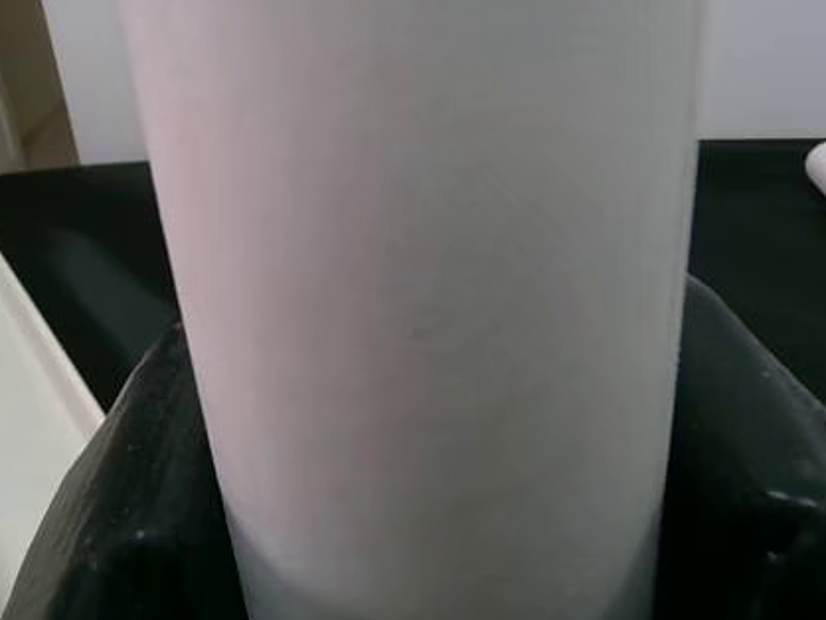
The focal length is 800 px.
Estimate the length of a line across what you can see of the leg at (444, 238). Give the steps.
Actual span: about 3.7 cm
Opposite edges: (166, 238), (688, 238)
Span in pixels = 688 - 166 = 522 px
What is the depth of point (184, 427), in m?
0.063
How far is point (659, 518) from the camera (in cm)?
6.0
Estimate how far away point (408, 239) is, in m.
0.051
